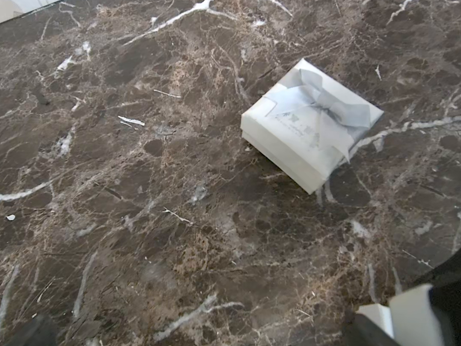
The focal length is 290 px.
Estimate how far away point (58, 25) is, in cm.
32.0
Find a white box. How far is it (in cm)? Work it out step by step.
Location: (309, 103)
Edge pixels: (271, 88), (349, 155)
Apparent span = √((349 − 271)² + (155 − 88)²) = 103 px
Physical span ≈ 7.2 cm
Depth = focal length × physical span / apparent span = 290 × 7.2 / 103 = 20.3 cm
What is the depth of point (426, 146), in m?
0.239
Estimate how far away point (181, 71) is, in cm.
28.4
